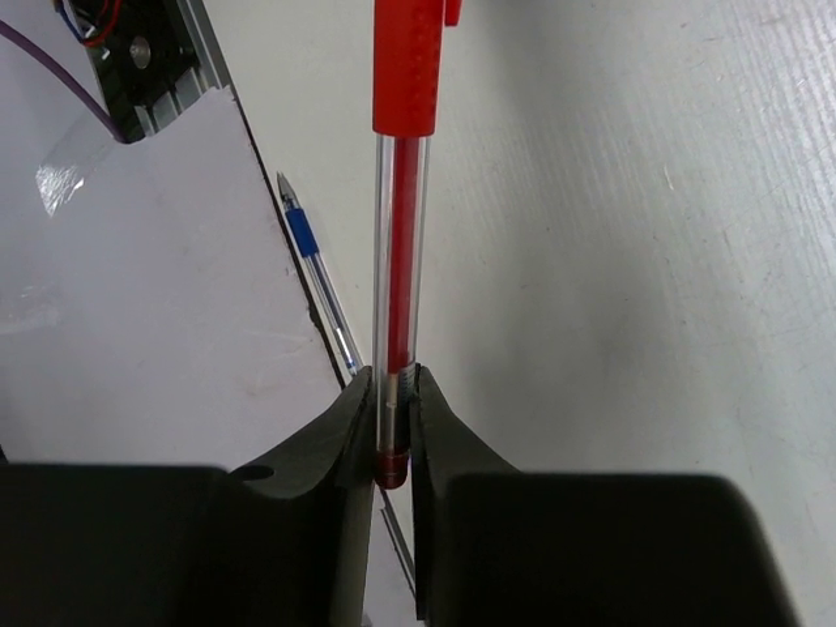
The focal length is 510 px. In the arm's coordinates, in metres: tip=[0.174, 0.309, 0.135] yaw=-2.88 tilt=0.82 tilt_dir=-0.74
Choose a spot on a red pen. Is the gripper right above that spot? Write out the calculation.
Red pen: pixel (408, 25)
Spot straight below the gripper: (530, 308)
Offset right in the picture ~ 0.035 m (measured parallel to the ground, though from here the point appears left of the landing spot)
Offset up in the picture ~ 0.074 m
Picture right, in the arm's axes = (cos(yaw), sin(yaw)) = (cos(-2.88), sin(-2.88)) = (-0.966, -0.259)
Picture up, in the arm's axes = (-sin(yaw), cos(yaw)) = (0.259, -0.966)
Move = offset right * picture right + offset up * picture up = 0.035 * (-0.966, -0.259) + 0.074 * (0.259, -0.966) = (-0.015, -0.081) m
New position = tip + move = (0.174, 0.309) + (-0.015, -0.081) = (0.159, 0.228) m
Distance to move = sqrt((-0.015)**2 + (-0.081)**2) = 0.082 m
Lined up (within 0.02 m)? 0.082 >= 0.02, so no
